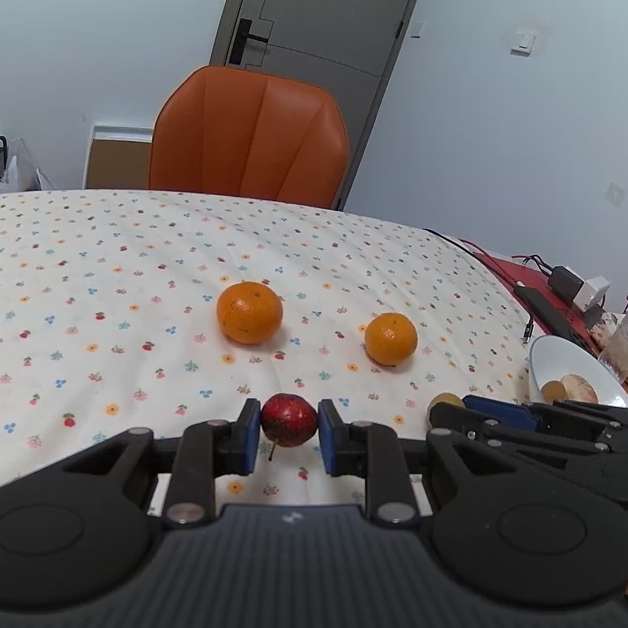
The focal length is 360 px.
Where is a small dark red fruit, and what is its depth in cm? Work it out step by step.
Location: (289, 419)
Endpoints: (289, 393), (289, 447)
Apparent span = 447 - 393 = 54 px
True span ~ 2.3 cm
Depth = focal length * true span / apparent span = 360 * 2.3 / 54 = 15.3 cm
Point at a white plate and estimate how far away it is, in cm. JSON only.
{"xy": [554, 356], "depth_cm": 29.9}
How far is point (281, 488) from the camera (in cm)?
16.9
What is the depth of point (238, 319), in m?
0.224
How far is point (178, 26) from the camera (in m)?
1.150
